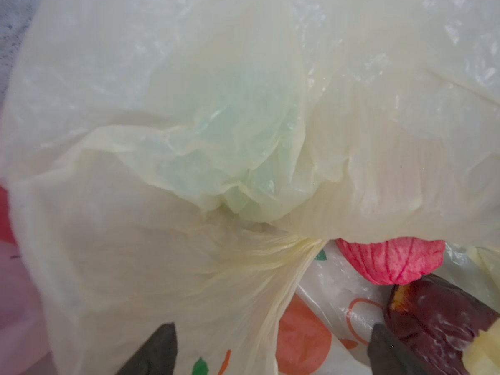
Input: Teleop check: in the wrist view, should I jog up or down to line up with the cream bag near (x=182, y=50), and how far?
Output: up 8.2 cm
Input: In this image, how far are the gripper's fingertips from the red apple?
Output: 8.9 cm
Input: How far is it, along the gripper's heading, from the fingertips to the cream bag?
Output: 2.4 cm
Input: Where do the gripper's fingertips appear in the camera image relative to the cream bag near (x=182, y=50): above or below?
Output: below
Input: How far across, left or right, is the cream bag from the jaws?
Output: left 2.6 cm
